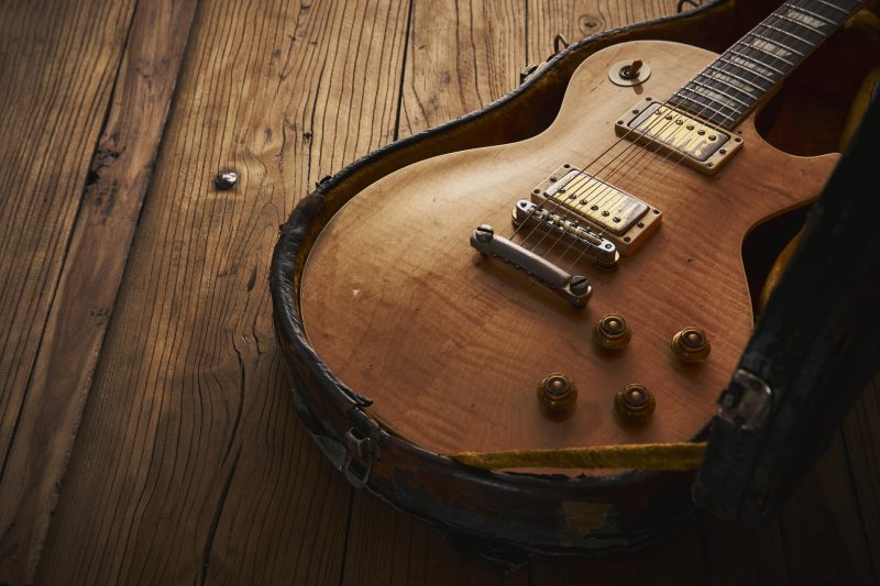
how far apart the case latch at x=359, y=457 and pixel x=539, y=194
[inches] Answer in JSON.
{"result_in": 9.3}
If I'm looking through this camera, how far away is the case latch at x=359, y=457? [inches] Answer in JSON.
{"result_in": 35.4}
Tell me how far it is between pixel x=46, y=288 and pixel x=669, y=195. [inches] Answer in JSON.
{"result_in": 20.4}
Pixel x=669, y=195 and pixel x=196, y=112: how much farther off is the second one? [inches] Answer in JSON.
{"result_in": 10.2}
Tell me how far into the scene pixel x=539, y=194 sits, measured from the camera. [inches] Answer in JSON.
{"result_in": 38.4}
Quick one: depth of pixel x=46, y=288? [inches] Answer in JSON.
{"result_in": 43.6}
